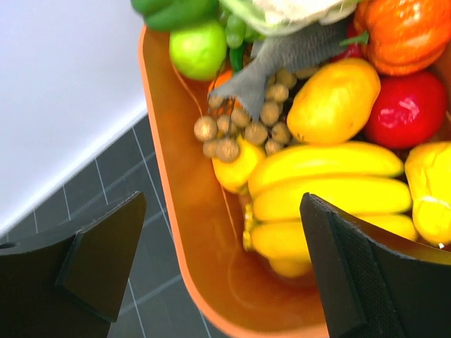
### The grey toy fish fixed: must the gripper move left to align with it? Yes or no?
No.

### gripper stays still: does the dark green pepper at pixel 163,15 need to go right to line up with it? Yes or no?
Yes.

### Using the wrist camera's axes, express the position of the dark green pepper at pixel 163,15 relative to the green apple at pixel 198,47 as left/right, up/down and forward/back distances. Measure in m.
Left by 0.033 m, then up by 0.021 m, then back by 0.028 m.

